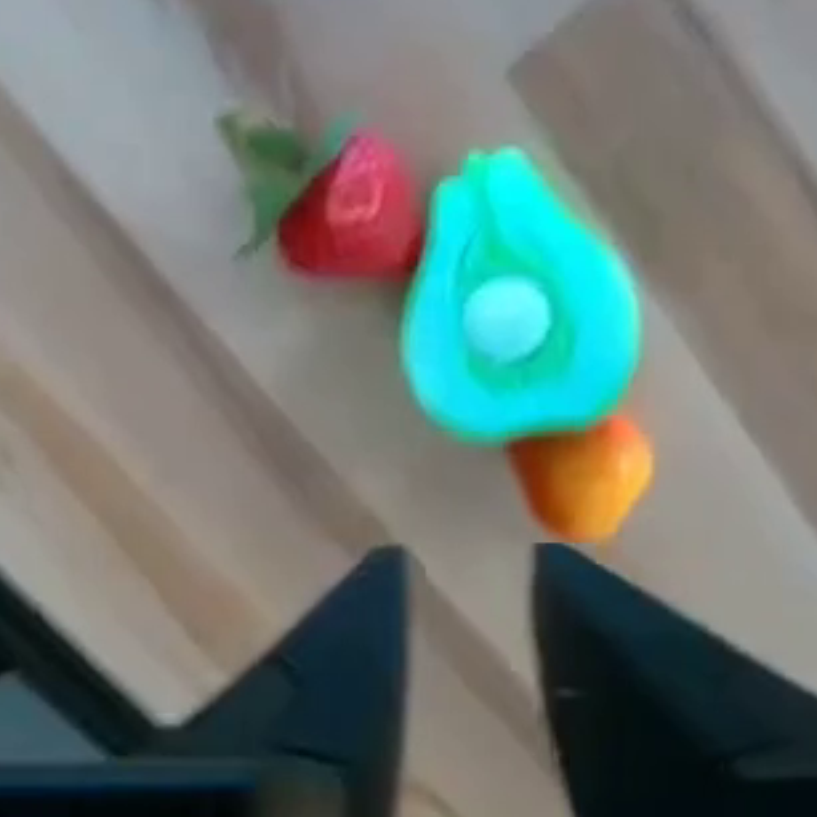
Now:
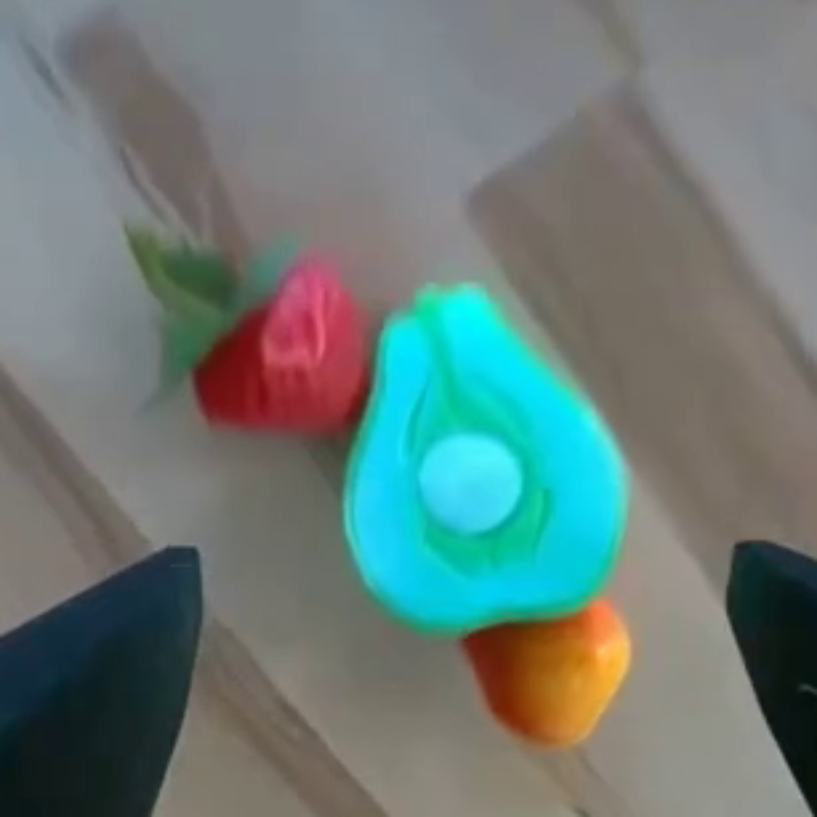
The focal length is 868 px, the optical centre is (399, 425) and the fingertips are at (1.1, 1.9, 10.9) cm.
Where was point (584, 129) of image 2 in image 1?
out of view
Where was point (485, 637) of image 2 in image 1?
[522, 447]
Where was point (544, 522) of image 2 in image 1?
[569, 351]
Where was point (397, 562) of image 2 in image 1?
[445, 385]
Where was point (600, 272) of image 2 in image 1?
[632, 131]
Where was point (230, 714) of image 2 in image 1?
[318, 517]
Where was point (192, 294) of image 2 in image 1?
[272, 163]
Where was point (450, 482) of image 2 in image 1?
[489, 317]
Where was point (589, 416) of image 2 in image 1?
[614, 260]
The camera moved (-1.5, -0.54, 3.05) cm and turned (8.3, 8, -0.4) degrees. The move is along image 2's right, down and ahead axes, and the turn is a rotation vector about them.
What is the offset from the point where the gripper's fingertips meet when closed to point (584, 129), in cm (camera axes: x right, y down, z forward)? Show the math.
Same point in image 1: out of view, so can't triangulate
Depth by eye ≈ 15.8 cm
Right of the camera = (x - centre x) × depth / focal length = (584 - 399) × 15.8 / 868 = 3.4 cm
Down from the camera = (y - centre y) × depth / focal length = (129 - 425) × 15.8 / 868 = -5.4 cm
Offset = (right, down, depth) - fingertips = (3.4, -5.4, 15.8) - (1.1, 1.9, 10.9) = (2.3, -7.3, 4.9) cm
Between the fingers? no
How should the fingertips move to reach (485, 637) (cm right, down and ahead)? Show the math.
Same point in image 1: (522, 447)
Lens distortion: small
With the camera's turn undone = (522, 447) rotated by (-8.3, -8, 0.4) degrees = (400, 574)
Parallax in x = 400 - 485 = -85 px
Pixels from centre = 400 - 399 = 1 px
Depth = (focal length × move right - pixels from centre × move ahead) / parallax = (868 × (-1.5) - 1 × 3.05) / (-85) = (-1302 - 3.05) / (-85) = -1305.05 / (-85) = 15.4 cm
Right of the camera = (x - centre x) × depth / focal length = (485 - 399) × 15.4 / 868 = 1.5 cm
Down from the camera = (y - centre y) × depth / focal length = (637 - 425) × 15.4 / 868 = 3.8 cm
Offset = (right, down, depth) - fingertips = (1.5, 3.8, 15.4) - (1.1, 1.9, 10.9) = (0.4, 1.9, 4.5) cm
Between the fingers? no
